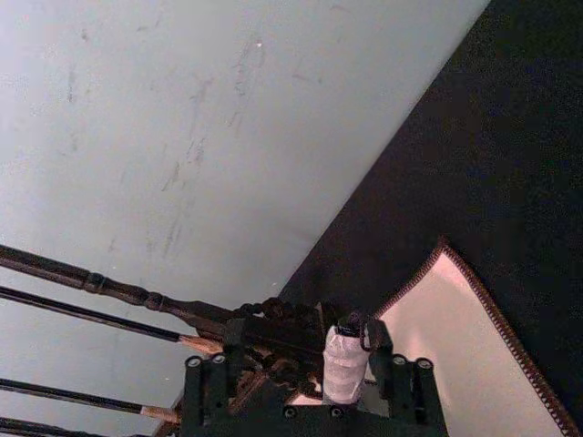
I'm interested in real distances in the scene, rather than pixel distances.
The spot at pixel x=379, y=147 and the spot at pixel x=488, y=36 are 0.133 meters apart.
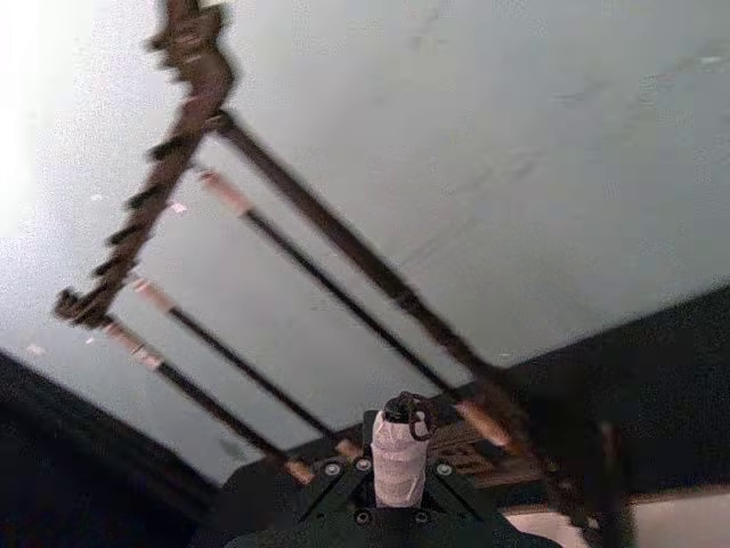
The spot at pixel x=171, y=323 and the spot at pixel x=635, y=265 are 0.576 meters apart.
